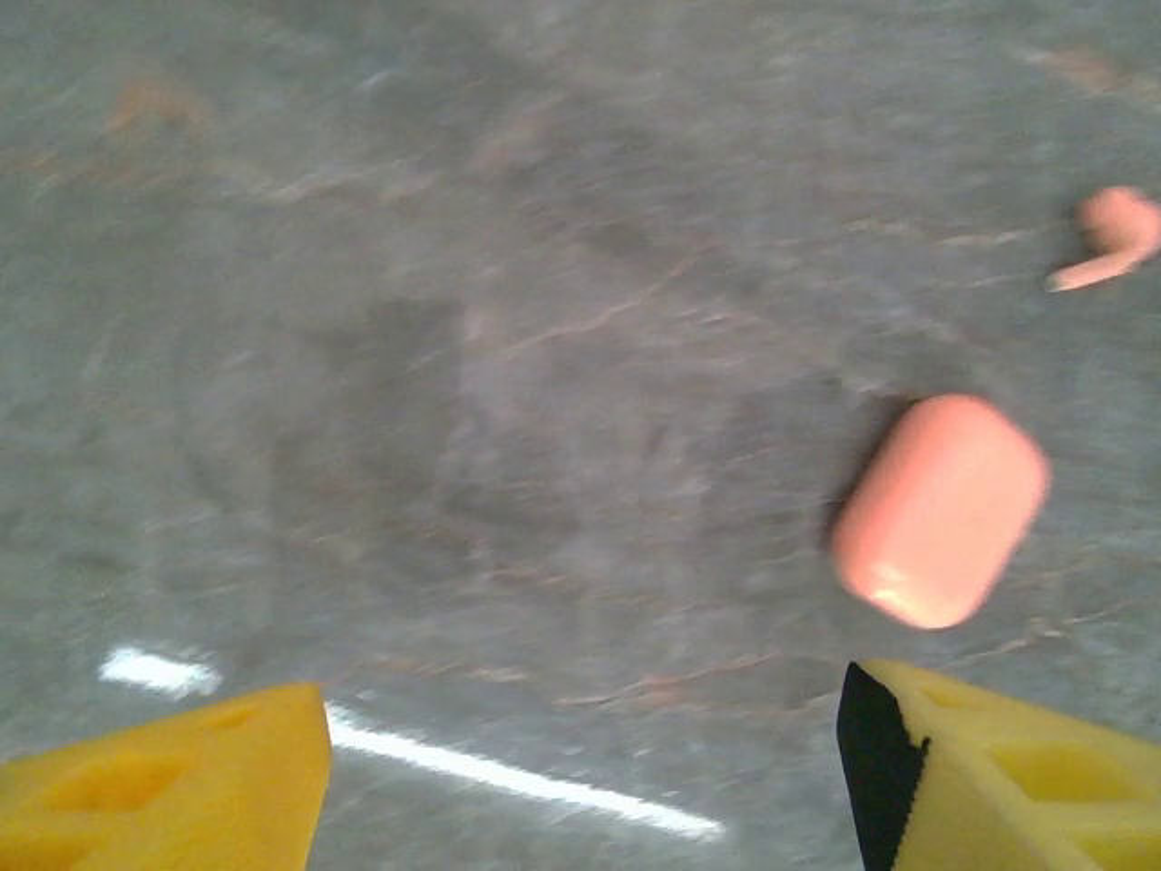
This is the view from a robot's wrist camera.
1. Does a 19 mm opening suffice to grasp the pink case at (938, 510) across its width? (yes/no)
no
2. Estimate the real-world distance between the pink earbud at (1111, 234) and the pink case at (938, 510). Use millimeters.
96 mm
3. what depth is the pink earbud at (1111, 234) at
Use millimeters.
197 mm
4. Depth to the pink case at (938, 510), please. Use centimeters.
18.1 cm
